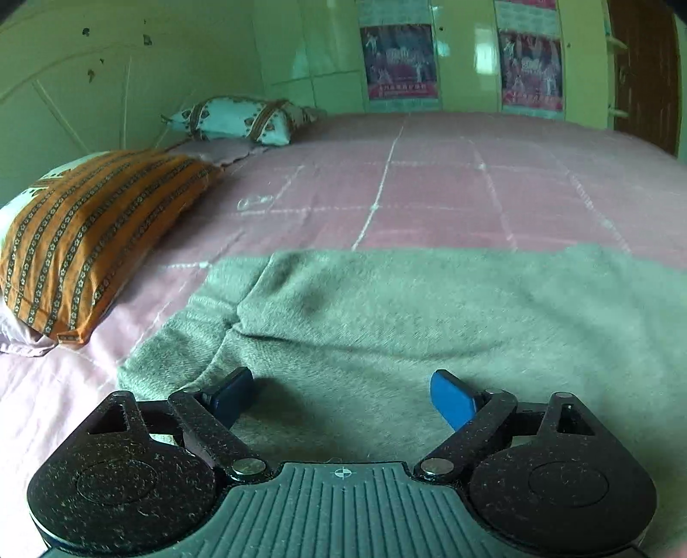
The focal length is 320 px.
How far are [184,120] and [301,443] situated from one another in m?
0.874

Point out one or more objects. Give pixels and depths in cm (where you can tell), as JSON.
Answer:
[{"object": "brown door", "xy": [640, 68]}, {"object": "pink quilted bed", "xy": [429, 180], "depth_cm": 40.7}, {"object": "white patterned pillow", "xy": [240, 118], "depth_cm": 69.7}, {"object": "orange striped pillow", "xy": [90, 240], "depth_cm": 26.6}]

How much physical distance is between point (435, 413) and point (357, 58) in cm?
185.0

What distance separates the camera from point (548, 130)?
69.0 cm

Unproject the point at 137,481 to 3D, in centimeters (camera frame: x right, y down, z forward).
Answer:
(-4.2, 3.9, 4.8)

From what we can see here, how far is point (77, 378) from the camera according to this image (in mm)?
193

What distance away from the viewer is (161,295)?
0.899 feet

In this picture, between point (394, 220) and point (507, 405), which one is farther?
point (394, 220)

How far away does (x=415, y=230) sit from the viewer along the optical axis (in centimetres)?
31.4

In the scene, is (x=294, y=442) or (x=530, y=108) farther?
(x=530, y=108)

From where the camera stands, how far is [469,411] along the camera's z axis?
0.094 m

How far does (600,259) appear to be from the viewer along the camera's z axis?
19.6 cm

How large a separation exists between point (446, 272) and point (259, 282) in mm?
121

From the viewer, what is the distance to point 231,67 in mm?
1191

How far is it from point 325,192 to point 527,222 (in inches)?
10.38

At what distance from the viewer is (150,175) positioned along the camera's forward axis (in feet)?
1.221

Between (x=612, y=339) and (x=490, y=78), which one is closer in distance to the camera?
(x=612, y=339)

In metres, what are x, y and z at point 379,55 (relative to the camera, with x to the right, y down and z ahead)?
(0.215, -1.295, 1.363)
